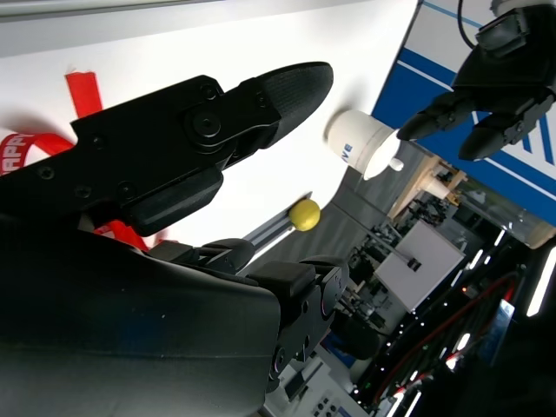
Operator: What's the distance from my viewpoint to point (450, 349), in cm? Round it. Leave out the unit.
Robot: 407
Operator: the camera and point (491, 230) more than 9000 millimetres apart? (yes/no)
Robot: No
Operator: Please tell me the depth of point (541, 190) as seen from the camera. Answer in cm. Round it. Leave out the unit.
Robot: 103
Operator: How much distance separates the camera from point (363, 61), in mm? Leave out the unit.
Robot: 521
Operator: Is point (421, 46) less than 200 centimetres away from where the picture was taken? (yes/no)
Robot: Yes
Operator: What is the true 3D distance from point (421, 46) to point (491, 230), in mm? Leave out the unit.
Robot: 4022
